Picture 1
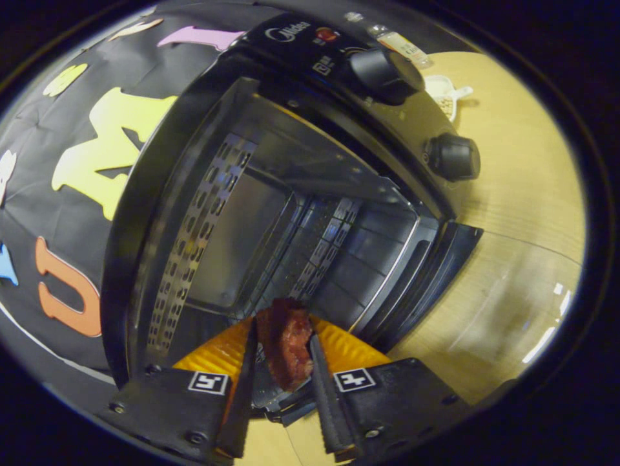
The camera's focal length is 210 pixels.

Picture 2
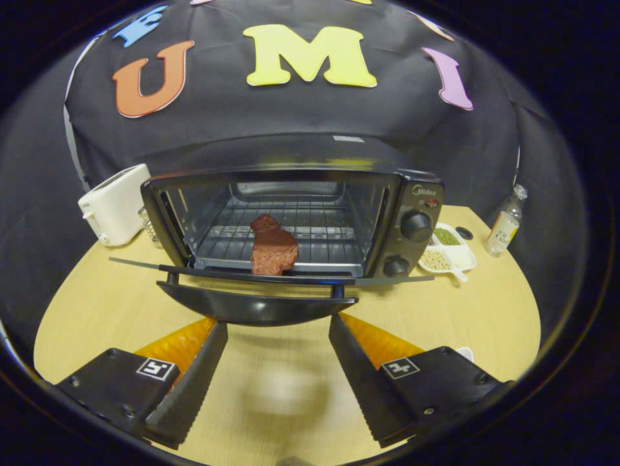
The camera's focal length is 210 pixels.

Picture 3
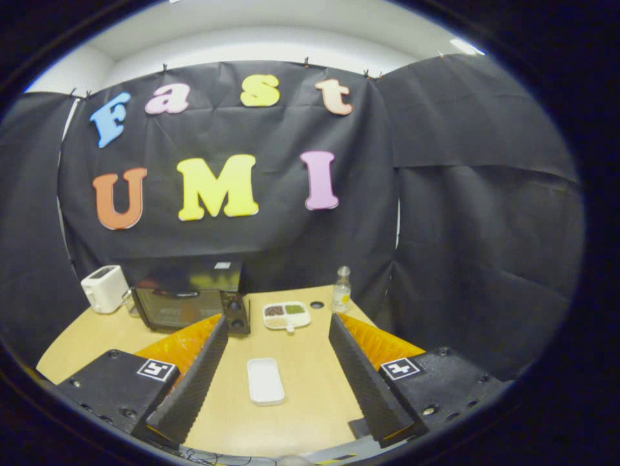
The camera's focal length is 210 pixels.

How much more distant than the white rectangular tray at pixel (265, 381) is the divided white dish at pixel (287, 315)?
31 cm.
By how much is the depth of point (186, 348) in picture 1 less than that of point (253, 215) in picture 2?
21 cm.
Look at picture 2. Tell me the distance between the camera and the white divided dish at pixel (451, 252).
35 cm.
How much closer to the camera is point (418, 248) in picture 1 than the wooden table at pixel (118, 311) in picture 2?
7 cm.
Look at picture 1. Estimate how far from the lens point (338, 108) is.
7 cm.
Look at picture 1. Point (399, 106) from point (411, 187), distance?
5 cm.
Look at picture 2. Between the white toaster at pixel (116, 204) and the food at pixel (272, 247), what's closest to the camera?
The food.
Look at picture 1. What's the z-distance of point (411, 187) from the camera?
11 cm.
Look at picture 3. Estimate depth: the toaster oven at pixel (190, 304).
47 cm.
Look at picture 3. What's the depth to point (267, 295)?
86 cm.
